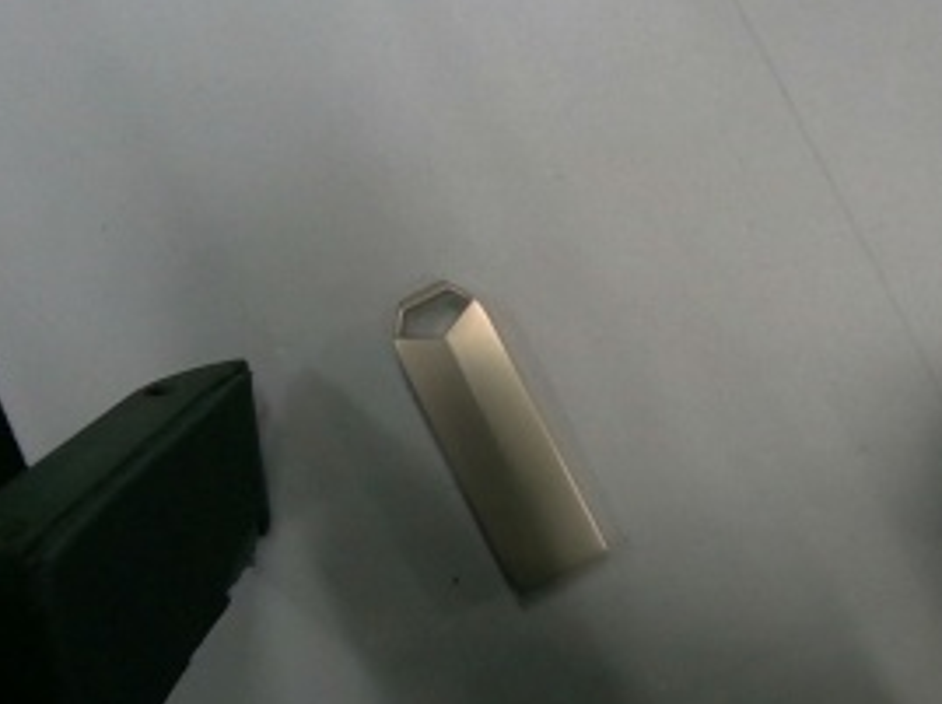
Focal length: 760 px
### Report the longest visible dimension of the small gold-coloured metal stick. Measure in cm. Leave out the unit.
4.0

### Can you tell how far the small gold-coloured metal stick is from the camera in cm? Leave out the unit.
9.5

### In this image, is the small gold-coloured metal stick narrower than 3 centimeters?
Yep

